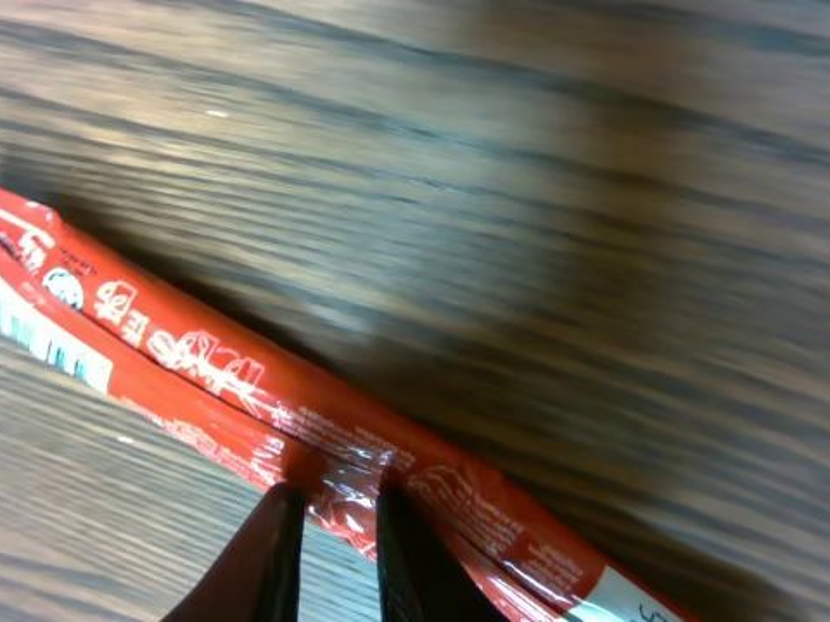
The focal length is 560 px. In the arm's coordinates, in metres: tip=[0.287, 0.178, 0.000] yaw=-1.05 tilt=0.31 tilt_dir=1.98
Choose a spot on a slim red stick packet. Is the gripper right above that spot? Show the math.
Slim red stick packet: at (237, 398)
Spot straight below the gripper: (344, 507)
Gap right in the image: about -0.019 m
Gap up in the image: about 0.018 m
Image right, in the arm's axes = (cos(yaw), sin(yaw)) = (cos(-1.05), sin(-1.05)) = (0.498, -0.867)
Image up, in the arm's axes = (-sin(yaw), cos(yaw)) = (0.867, 0.498)
Move = gap right * image right + gap up * image up = -0.019 * (0.498, -0.867) + 0.018 * (0.867, 0.498) = (0.006, 0.025) m
Target = tip + move = (0.287, 0.178) + (0.006, 0.025) = (0.293, 0.203) m
Distance to move = sqrt(0.006^2 + 0.025^2) = 0.026 m
Lined up (within 0.02 m)? 0.026 >= 0.02, so no
